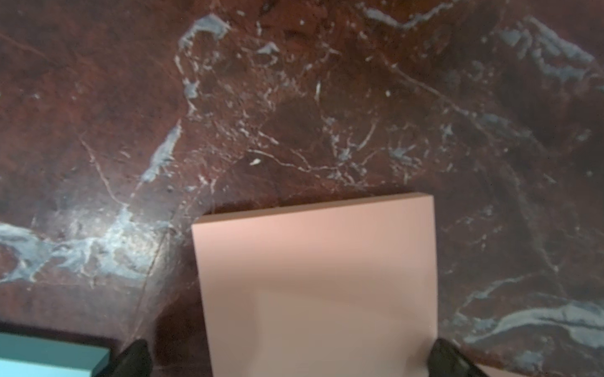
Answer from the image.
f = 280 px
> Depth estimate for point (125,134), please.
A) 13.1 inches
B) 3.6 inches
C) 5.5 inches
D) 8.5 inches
B)
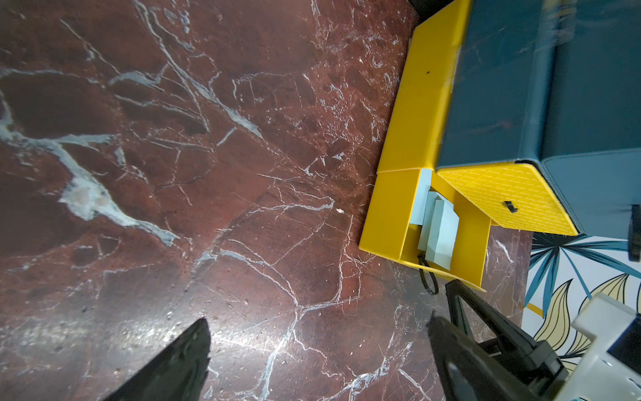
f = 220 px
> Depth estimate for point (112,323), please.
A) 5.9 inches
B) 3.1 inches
A)
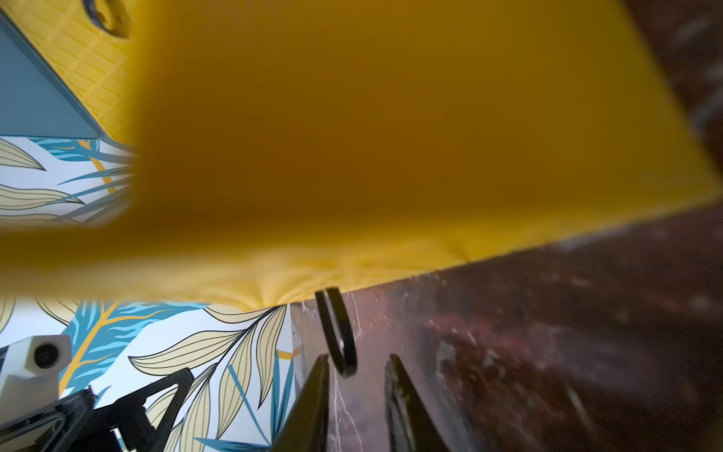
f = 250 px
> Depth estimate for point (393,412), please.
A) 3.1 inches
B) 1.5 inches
A)
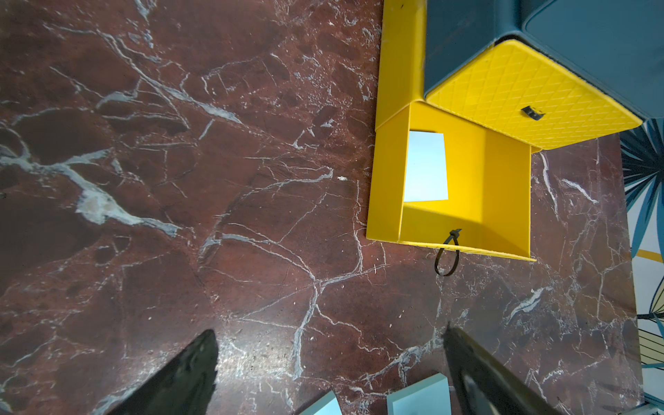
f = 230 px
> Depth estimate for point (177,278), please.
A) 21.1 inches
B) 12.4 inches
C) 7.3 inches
C)
